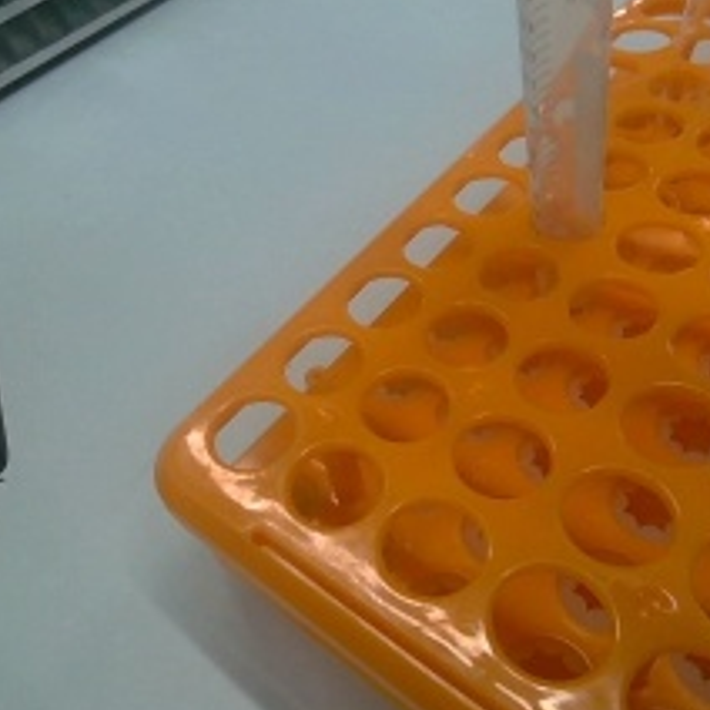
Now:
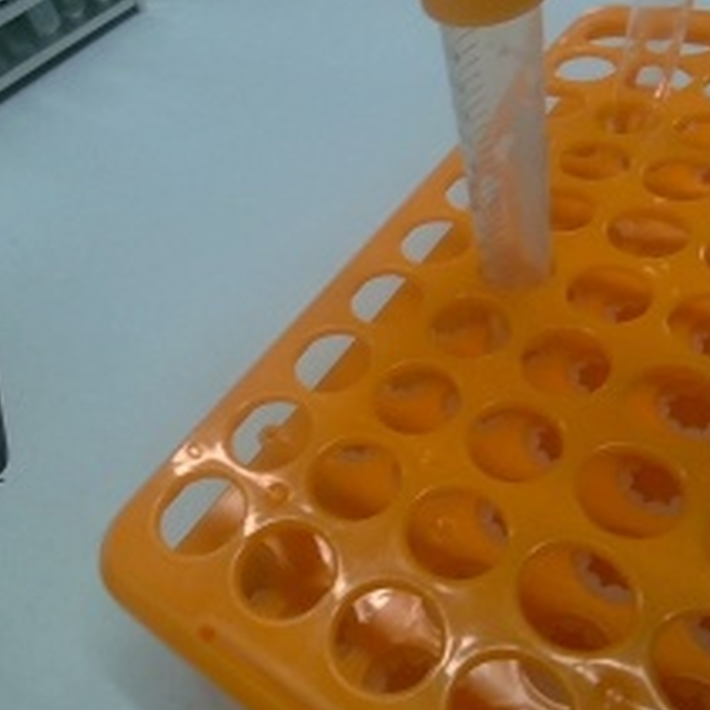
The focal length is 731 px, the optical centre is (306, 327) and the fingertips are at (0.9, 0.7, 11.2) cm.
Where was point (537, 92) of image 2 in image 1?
[601, 45]
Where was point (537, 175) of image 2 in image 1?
[595, 131]
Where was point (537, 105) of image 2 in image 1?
[601, 58]
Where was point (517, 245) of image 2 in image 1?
[570, 198]
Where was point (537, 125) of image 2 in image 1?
[600, 78]
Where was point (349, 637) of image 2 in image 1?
[396, 552]
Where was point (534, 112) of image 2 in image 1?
[597, 63]
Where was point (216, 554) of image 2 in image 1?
[267, 471]
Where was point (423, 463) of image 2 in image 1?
[471, 394]
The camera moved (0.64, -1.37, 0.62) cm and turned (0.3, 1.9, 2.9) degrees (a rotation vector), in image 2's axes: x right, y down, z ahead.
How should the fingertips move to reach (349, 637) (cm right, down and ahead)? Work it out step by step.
Match in image 1: (396, 552)
Lens distortion: small
Without the rotation = (396, 552) rotated by (-0.3, -1.9, -2.9) degrees = (383, 551)
Disparity in y = 551 − 637 = -86 px
Pixels from centre = 551 − 327 = 224 px
Depth = (focal length × move down − pixels from centre × move ahead) ÷ disparity = (731 × (-1.37) − 224 × 0.62) ÷ (-86) = (-1001.47 − 138.88) ÷ (-86) = -1140.35 ÷ (-86) = 13.3 cm
Right of the camera = (x − centre x) × depth ÷ focal length = (349 − 306) × 13.3 ÷ 731 = 0.8 cm
Down from the camera = (y − centre y) × depth ÷ focal length = (637 − 327) × 13.3 ÷ 731 = 5.6 cm
Offset = (right, down, depth) − fingertips = (0.8, 5.6, 13.3) − (0.9, 0.7, 11.2) = (-0.1, 4.9, 2.1) cm
Would closing now pinch that exact spot? no
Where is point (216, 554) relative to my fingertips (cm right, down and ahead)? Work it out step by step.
Match in image 1: (267, 471)
Lens distortion: small
Without the rotation = (267, 471) rotated by (-0.3, -1.9, -2.9) degrees = (250, 478)
Disparity in y = 478 − 554 = -76 px
Pixels from centre = 478 − 327 = 151 px
Depth = (focal length × move down − pixels from centre × move ahead) ÷ disparity = (731 × (-1.37) − 151 × 0.62) ÷ (-76) = (-1001.47 − 93.62) ÷ (-76) = -1095.09 ÷ (-76) = 14.4 cm
Right of the camera = (x − centre x) × depth ÷ focal length = (216 − 306) × 14.4 ÷ 731 = -1.8 cm
Down from the camera = (y − centre y) × depth ÷ focal length = (554 − 327) × 14.4 ÷ 731 = 4.5 cm
Offset = (right, down, depth) − fingertips = (-1.8, 4.5, 14.4) − (0.9, 0.7, 11.2) = (-2.7, 3.8, 3.2) cm
Would closing now pinch that exact spot? no
